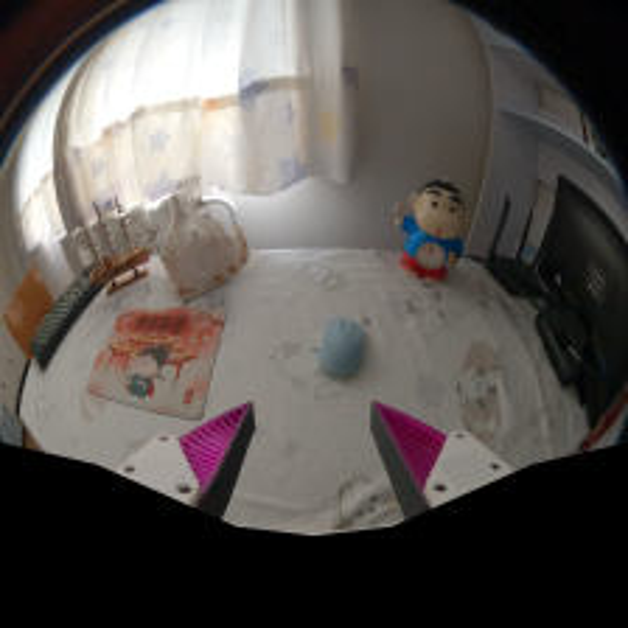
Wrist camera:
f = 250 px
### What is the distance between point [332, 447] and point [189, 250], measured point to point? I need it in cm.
I'd say 39.0cm.

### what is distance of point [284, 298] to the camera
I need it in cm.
45.0cm.

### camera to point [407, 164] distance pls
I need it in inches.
Approximately 24.2in.

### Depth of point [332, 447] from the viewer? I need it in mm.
Estimated at 267mm.

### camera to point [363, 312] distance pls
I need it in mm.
That's 431mm.

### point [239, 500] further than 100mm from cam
yes

